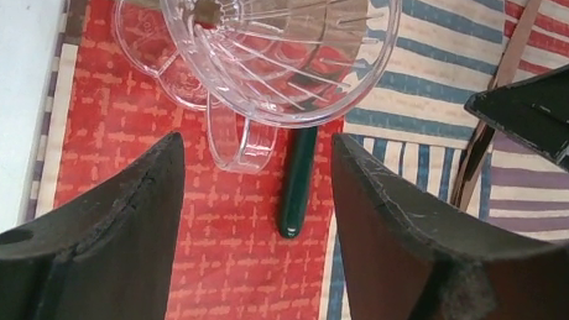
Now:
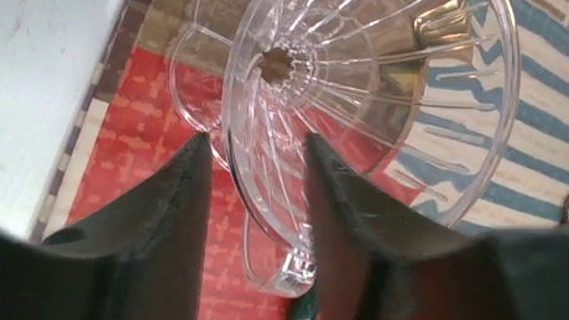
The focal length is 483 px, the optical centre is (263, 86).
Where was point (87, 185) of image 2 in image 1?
[73, 121]
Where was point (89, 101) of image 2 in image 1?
[60, 48]
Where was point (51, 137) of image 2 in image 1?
[33, 85]
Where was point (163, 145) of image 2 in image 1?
[133, 78]
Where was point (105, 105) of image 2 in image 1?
[75, 48]
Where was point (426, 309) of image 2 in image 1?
on the gripper
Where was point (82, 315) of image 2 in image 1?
on the gripper
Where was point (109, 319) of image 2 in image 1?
on the gripper
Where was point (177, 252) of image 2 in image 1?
on the gripper
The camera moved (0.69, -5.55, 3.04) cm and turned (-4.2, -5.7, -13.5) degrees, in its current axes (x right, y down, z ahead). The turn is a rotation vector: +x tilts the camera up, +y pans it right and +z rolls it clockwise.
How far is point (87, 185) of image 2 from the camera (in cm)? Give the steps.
In image 1: (73, 121)
Lens distortion: small
Corrected for the turn = (73, 121) rotated by (4.2, 5.7, 13.5) degrees = (127, 47)
Shift in y = 47 - 185 = -138 px
Pixels from centre = 47 - 86 = -39 px
Depth = (focal length * move down - pixels from centre * move ahead) / shift = (483 * (-5.55) - (-39) * 3.04) / (-138) = (-2680.65 - (-118.56)) / (-138) = -2562.09 / (-138) = 18.6 cm
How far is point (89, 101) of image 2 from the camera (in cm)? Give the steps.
In image 1: (60, 48)
Lens distortion: small
Corrected for the turn = (60, 48) rotated by (4.2, 5.7, 13.5) degrees = (130, -26)
Shift in y = -26 - 101 = -127 px
Pixels from centre = -26 - 86 = -112 px
Depth = (focal length * move down - pixels from centre * move ahead) / shift = (483 * (-5.55) - (-112) * 3.04) / (-127) = (-2680.65 - (-340.48)) / (-127) = -2340.17 / (-127) = 18.4 cm
